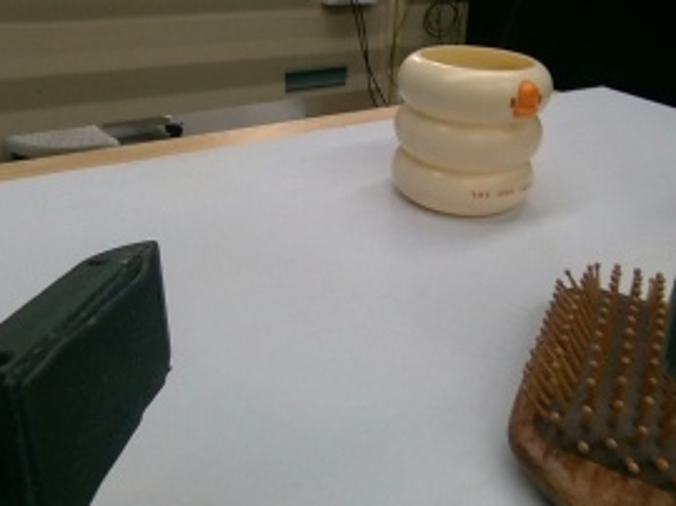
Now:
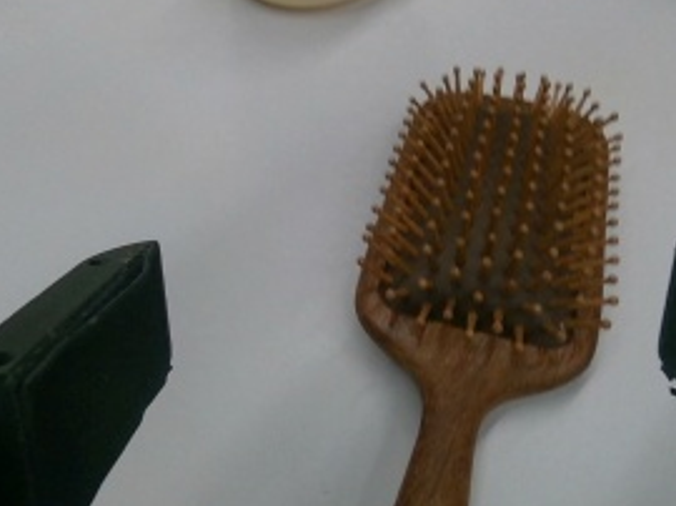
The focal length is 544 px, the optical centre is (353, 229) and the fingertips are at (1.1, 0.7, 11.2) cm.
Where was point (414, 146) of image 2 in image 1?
[564, 315]
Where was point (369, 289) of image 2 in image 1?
[523, 421]
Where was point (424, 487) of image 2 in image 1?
out of view
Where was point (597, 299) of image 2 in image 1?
out of view
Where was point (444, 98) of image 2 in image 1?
[589, 285]
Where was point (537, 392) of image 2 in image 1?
out of view
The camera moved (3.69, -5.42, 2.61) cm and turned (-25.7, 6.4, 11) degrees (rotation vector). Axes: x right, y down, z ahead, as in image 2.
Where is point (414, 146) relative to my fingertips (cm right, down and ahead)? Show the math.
In image 1: (564, 315)
Lens distortion: small
With the camera's turn undone = (564, 315) rotated by (25.7, -6.4, -11) degrees = (493, 31)
Shift in y = 31 - 146 = -115 px
Pixels from centre = 31 - 229 = -198 px
Depth = (focal length · move down - pixels from centre · move ahead) / shift = (544 · (-5.42) - (-198) · 2.61) / (-115) = (-2948.48 - (-516.78)) / (-115) = -2431.7 / (-115) = 21.1 cm
Right of the camera = (x - centre x) · depth / focal length = (414 - 353) · 21.1 / 544 = 2.4 cm
Down from the camera = (y - centre y) · depth / focal length = (146 - 229) · 21.1 / 544 = -3.2 cm
Offset = (right, down, depth) - fingertips = (2.4, -3.2, 21.1) - (1.1, 0.7, 11.2) = (1.3, -3.9, 9.9) cm
Between the fingers? no
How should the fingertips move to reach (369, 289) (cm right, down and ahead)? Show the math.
In image 1: (523, 421)
Lens distortion: small
With the camera's turn undone = (523, 421) rotated by (25.7, -6.4, -11) degrees = (461, 141)
Shift in y = 141 - 289 = -148 px
Pixels from centre = 141 - 229 = -88 px
Depth = (focal length · move down - pixels from centre · move ahead) / shift = (544 · (-5.42) - (-88) · 2.61) / (-148) = (-2948.48 - (-229.68)) / (-148) = -2718.8 / (-148) = 18.4 cm
Right of the camera = (x - centre x) · depth / focal length = (369 - 353) · 18.4 / 544 = 0.5 cm
Down from the camera = (y - centre y) · depth / focal length = (289 - 229) · 18.4 / 544 = 2.0 cm
Offset = (right, down, depth) - fingertips = (0.5, 2.0, 18.4) - (1.1, 0.7, 11.2) = (-0.6, 1.3, 7.2) cm
Between the fingers? no
